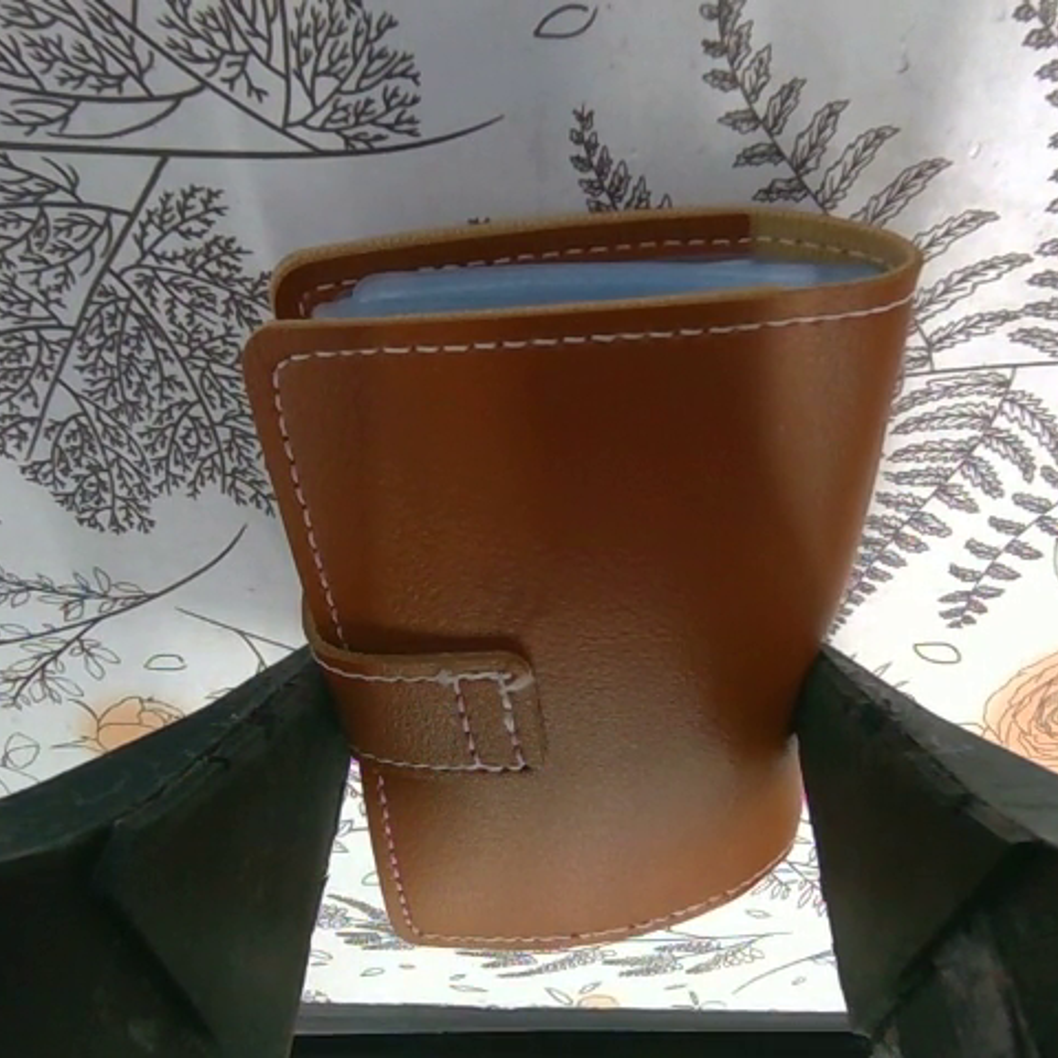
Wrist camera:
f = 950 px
What width must the gripper clear to close on the card holder @ (576, 472)? Tell me briefly.
Answer:
I'd put it at 0.070 meters.
The card holder @ (576, 472) is how far from the camera? Tell me briefly.
Answer:
Somewhere near 0.104 meters.
